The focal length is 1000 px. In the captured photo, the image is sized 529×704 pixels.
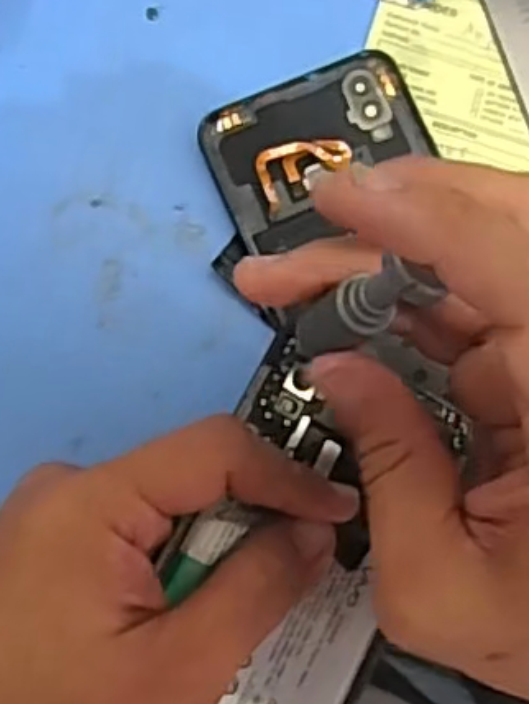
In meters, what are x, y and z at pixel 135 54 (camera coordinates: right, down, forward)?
(-0.046, -0.107, 0.356)

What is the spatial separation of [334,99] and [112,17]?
0.09 m

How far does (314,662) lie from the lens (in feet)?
0.98

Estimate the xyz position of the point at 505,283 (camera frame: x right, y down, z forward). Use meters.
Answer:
(0.048, -0.014, 0.197)

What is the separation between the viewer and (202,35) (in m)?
0.35

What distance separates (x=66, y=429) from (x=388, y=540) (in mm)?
138

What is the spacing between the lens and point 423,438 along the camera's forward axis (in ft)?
0.83

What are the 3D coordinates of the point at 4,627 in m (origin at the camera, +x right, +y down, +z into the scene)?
(-0.063, 0.067, 0.251)

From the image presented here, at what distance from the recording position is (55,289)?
34.6 cm

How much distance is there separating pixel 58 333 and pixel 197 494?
10.0 centimetres

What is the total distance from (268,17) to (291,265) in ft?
0.45

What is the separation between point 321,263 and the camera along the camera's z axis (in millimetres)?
259

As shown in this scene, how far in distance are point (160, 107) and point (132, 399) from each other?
0.10m

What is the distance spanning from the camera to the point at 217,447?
274 millimetres

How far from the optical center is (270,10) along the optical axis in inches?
14.00

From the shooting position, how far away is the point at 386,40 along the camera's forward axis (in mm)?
356

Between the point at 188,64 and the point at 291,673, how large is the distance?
20.9 centimetres

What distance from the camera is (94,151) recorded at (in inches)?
13.85
